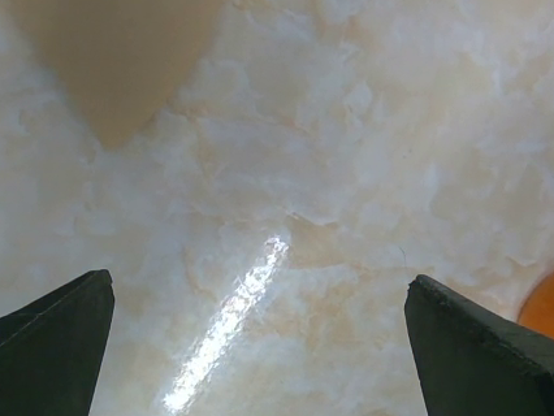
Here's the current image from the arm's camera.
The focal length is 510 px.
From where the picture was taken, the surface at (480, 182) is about 30.6cm away.
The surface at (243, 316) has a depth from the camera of 26.9cm.
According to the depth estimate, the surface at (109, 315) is 14.6cm from the camera.
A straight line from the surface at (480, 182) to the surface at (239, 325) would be 16.4cm long.
